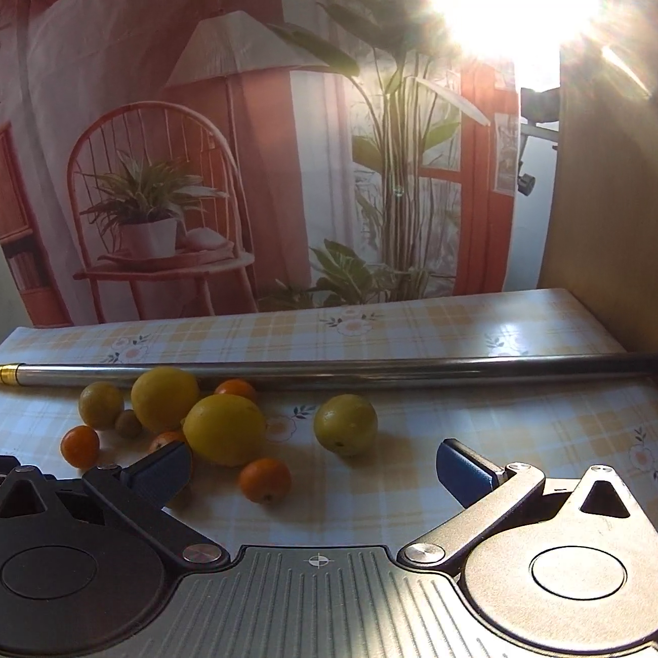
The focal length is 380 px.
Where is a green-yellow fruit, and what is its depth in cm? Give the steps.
Location: (345, 424)
Opposite edges: (313, 425), (377, 425)
Size in the image = 377 - 313 = 64 px
Physical size ≈ 4.7 cm
Distance from the camera = focal length · physical size / size in the image = 380 · 4.7 / 64 = 27.9 cm
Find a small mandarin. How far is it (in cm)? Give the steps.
Location: (263, 480)
Opposite edges: (239, 487), (290, 473)
Size in the image = √((290 - 239)² + (487 - 473)²) = 53 px
Physical size ≈ 3.6 cm
Distance from the camera = focal length · physical size / size in the image = 380 · 3.6 / 53 = 25.8 cm
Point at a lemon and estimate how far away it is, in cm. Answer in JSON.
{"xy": [224, 428], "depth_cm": 26.0}
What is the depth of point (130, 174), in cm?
62.5
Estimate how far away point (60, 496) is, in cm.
7.1
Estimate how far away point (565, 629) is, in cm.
3.4
